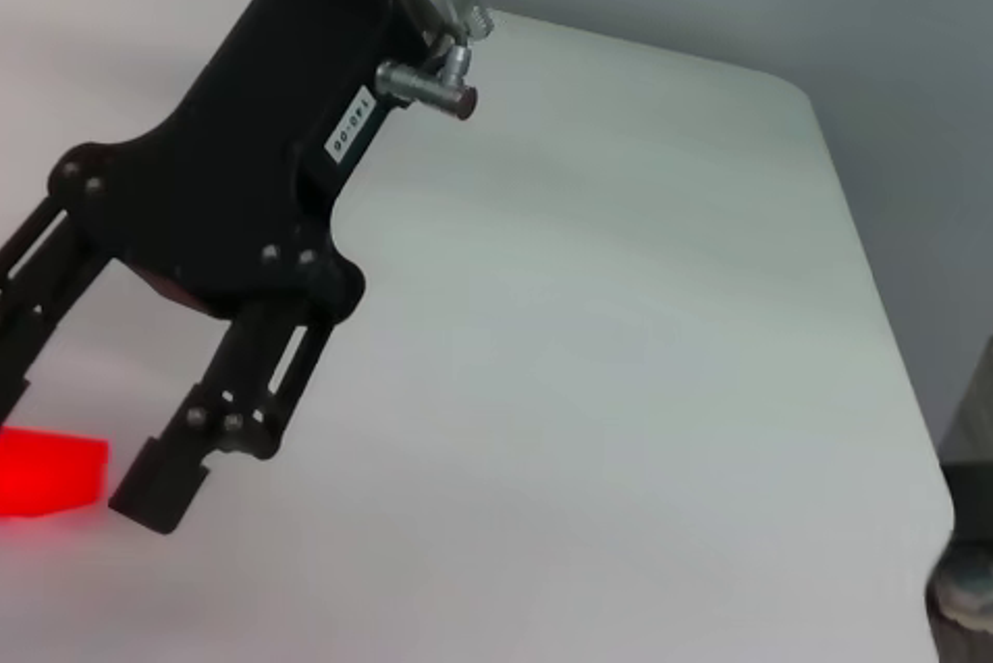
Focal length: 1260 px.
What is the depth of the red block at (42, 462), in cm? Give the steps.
Physical span ≈ 2.2 cm
Edges: (35, 515), (46, 433)
Span in the image = √((46 - 35)² + (515 - 433)²) = 83 px
Depth = focal length · physical span / span in the image = 1260 · 2.2 / 83 = 33.4 cm
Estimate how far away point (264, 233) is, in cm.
29.2
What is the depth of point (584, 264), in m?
0.54
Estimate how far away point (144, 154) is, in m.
0.30
